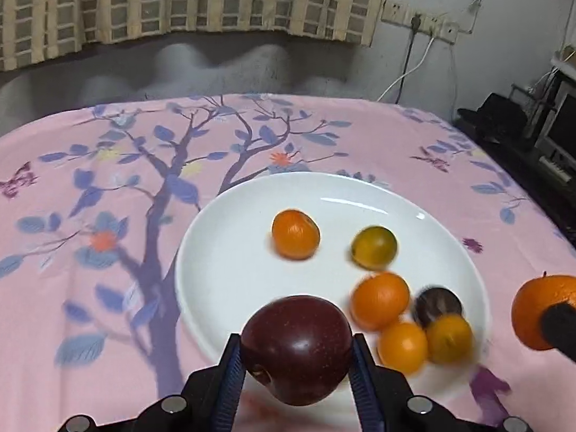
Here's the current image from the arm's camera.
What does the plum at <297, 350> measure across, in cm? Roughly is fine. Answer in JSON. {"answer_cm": 4}
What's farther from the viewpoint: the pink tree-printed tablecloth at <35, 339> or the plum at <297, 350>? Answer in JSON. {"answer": "pink tree-printed tablecloth"}
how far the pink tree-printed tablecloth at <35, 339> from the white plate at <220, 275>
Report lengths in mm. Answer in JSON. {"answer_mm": 162}
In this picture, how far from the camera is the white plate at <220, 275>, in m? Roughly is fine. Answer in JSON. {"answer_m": 0.25}
